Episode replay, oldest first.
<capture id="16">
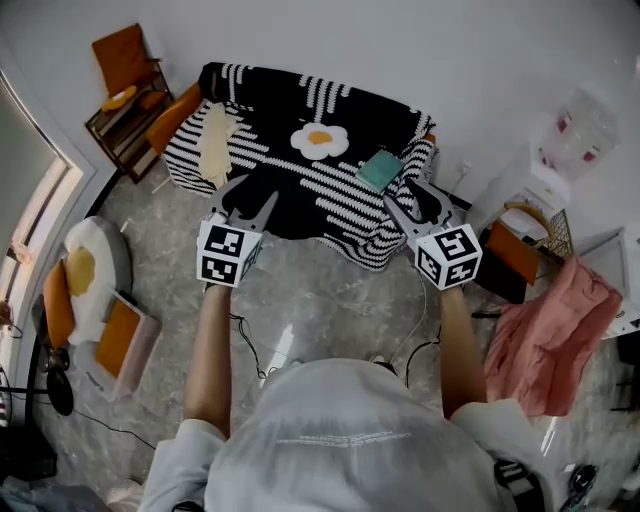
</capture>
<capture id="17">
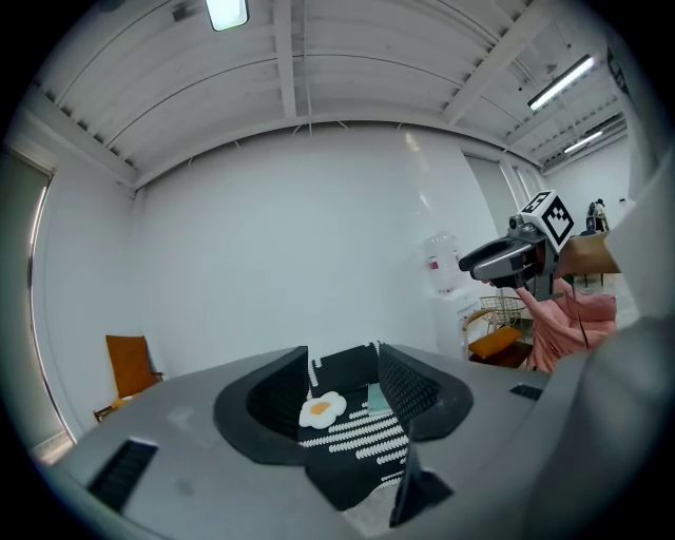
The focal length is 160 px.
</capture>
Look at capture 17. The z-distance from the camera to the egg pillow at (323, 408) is 806 millimeters.
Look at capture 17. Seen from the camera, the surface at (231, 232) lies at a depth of 1117 millimeters.
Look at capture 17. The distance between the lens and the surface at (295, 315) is 1125 millimeters.
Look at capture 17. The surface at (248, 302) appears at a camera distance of 1087 millimeters.
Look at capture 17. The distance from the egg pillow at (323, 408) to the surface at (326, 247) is 1117 millimeters.
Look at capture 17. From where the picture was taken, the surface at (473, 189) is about 1526 millimeters away.
